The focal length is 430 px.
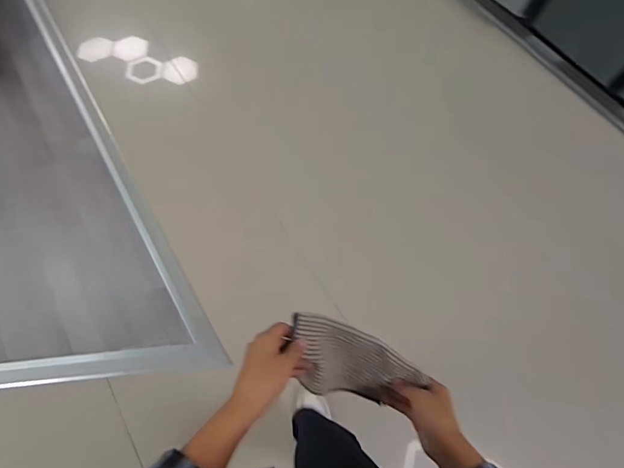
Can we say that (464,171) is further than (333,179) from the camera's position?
No

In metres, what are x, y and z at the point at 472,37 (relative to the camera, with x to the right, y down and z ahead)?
(0.657, -0.812, 1.829)

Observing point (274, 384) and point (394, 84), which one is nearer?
point (274, 384)

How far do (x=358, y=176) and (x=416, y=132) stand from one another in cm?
28.8

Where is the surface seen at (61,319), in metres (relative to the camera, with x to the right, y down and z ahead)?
(-0.884, 0.301, 1.420)

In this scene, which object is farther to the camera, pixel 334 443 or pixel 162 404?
pixel 162 404

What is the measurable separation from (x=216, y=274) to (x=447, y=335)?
0.928 metres

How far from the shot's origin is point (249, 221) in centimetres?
173.4

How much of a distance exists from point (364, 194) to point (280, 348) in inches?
53.65

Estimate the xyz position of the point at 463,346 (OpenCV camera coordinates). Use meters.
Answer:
(0.582, 0.435, 1.744)

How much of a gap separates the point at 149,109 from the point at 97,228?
2.249 ft

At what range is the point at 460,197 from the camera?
5.557 feet

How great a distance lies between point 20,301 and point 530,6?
2.610 metres

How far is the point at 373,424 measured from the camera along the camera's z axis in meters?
1.321

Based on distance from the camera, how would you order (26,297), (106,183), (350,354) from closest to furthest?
(350,354) < (26,297) < (106,183)

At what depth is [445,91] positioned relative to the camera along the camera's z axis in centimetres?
173.2

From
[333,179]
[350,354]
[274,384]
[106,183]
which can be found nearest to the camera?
[274,384]

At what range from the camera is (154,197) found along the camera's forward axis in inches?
67.47

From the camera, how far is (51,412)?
1293 mm

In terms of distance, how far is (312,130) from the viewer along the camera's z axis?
6.280ft

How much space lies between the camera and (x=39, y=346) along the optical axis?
1.384 meters

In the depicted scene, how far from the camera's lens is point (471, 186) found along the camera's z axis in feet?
5.500

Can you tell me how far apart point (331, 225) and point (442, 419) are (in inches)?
50.86
